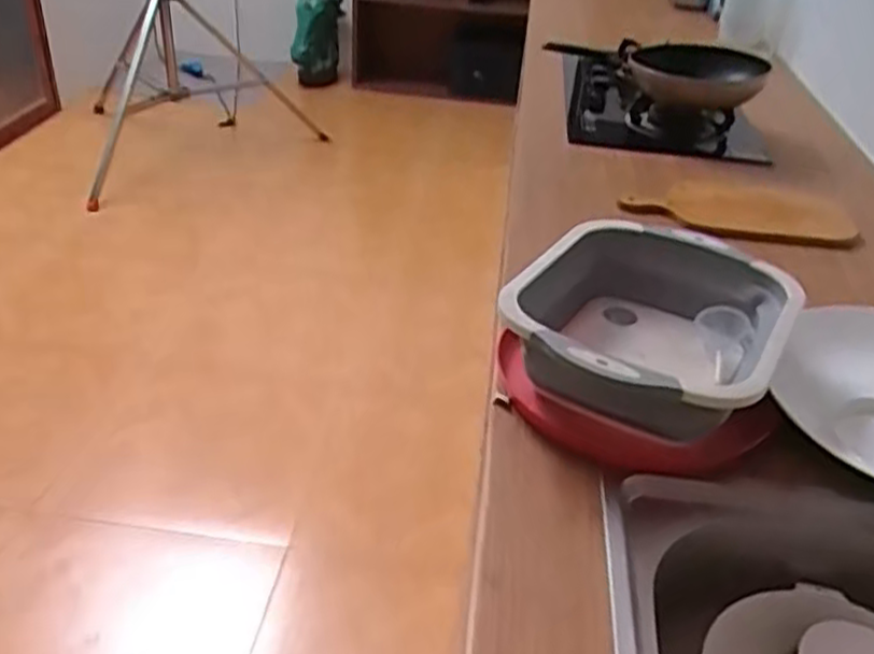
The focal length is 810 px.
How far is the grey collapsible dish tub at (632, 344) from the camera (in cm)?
92.9
